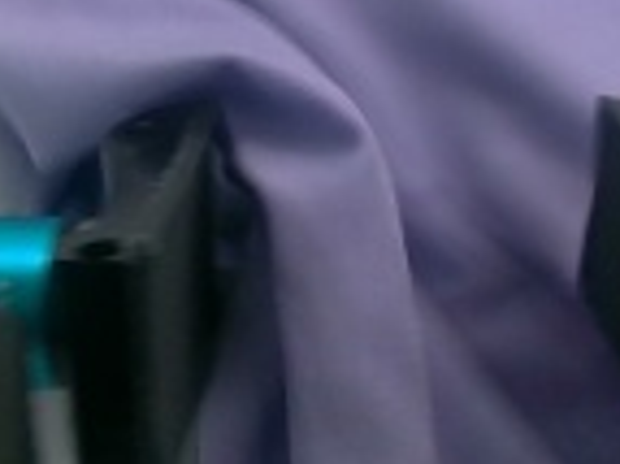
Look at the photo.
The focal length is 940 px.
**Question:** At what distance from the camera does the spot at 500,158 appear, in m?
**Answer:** 0.120 meters

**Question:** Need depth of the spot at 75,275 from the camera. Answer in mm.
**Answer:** 73 millimeters

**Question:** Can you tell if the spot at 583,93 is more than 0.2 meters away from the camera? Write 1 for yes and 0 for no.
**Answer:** 0

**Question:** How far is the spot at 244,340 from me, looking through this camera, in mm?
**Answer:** 93 millimeters

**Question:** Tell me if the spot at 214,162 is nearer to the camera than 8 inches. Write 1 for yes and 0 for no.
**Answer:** 1

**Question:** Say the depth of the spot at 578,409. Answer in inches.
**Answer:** 3.9 inches

